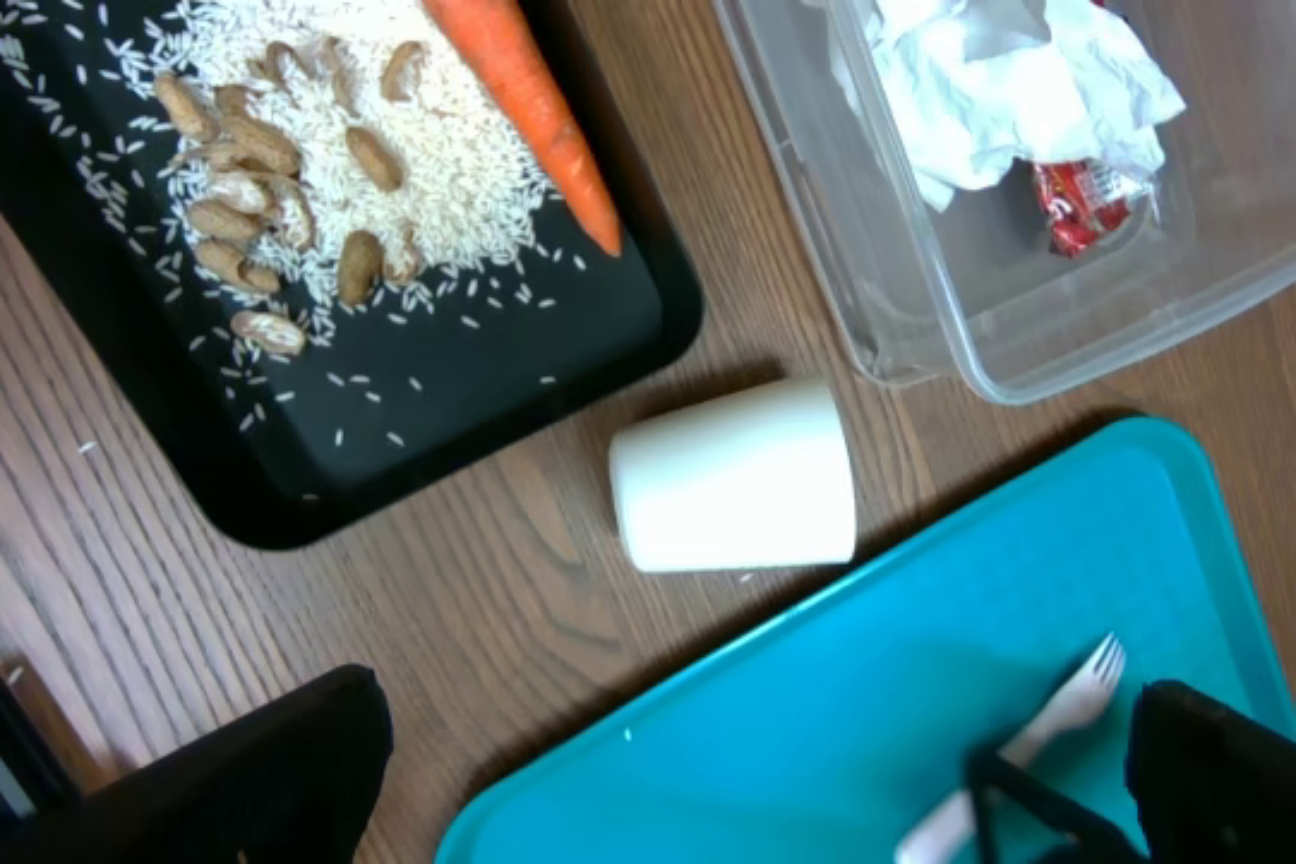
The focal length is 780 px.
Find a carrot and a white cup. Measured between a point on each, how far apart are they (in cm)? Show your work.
Carrot: pixel (514, 92), depth ~ 28.1 cm
White cup: pixel (728, 471), depth ~ 28.0 cm
Gap in the image plane ~ 15.8 cm
Depth gap = 28.1 - 28.0 = 0.1 cm
Straight-line distance = sqrt(gap in the image plane**2 + depth gap**2) = sqrt(15.8**2 + 0.1**2) = 15.8 cm
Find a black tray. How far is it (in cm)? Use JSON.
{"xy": [514, 373], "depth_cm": 31.6}
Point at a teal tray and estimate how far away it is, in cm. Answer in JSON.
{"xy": [783, 757], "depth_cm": 36.7}
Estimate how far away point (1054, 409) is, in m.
0.39
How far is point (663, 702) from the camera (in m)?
0.35
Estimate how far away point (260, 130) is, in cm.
27.6
